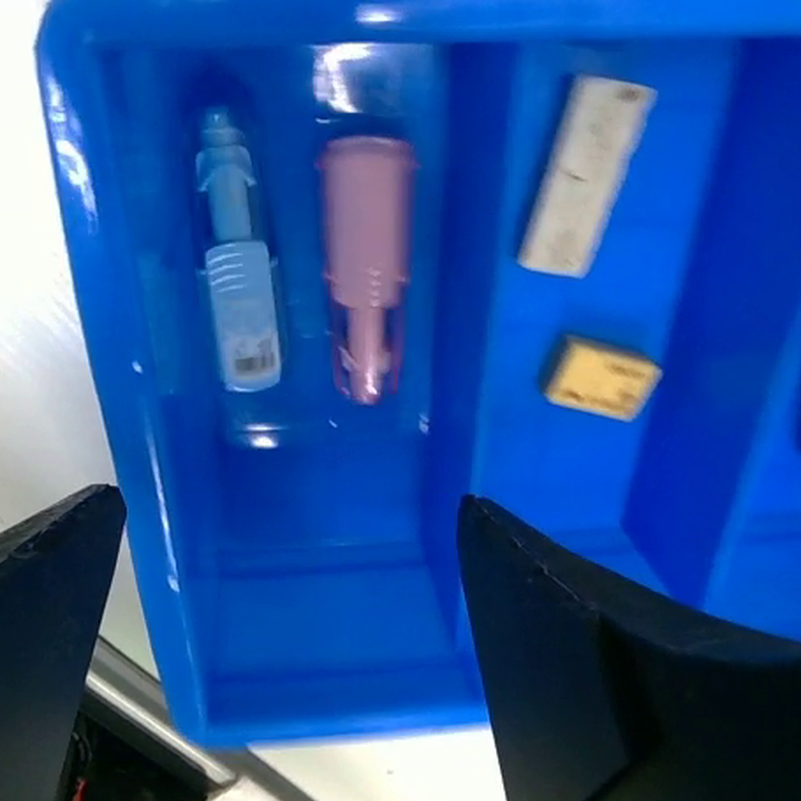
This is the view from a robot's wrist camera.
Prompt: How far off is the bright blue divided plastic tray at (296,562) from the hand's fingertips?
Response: It measures 120 millimetres.

